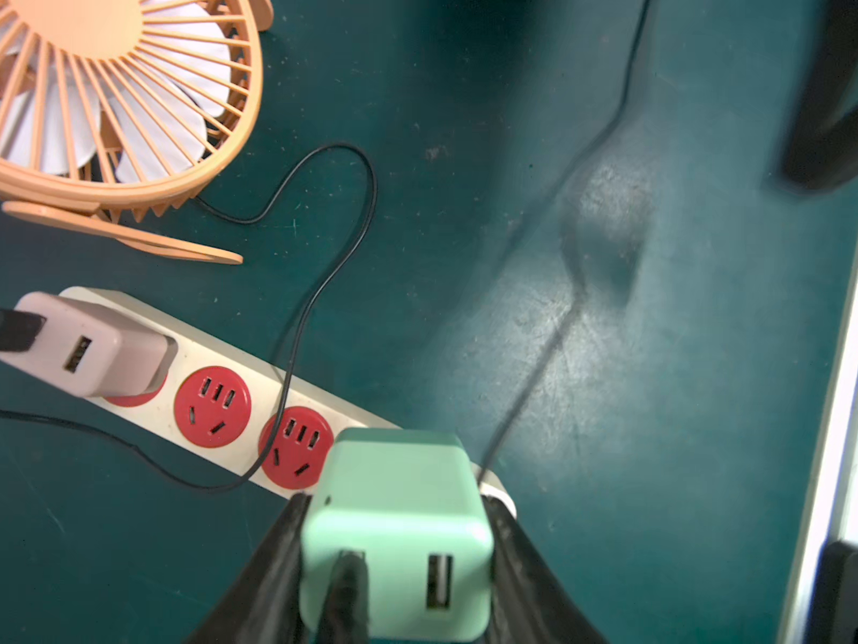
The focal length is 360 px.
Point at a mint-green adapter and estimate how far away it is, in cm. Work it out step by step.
Location: (398, 508)
Endpoints: (302, 530), (493, 539)
Apparent size = sqrt((493 - 302)**2 + (539 - 530)**2) = 191 px
Physical size ~ 3.9 cm
Depth = focal length * physical size / apparent size = 360 * 3.9 / 191 = 7.4 cm
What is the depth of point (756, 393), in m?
0.21
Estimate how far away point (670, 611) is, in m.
0.20
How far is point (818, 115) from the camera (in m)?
0.22
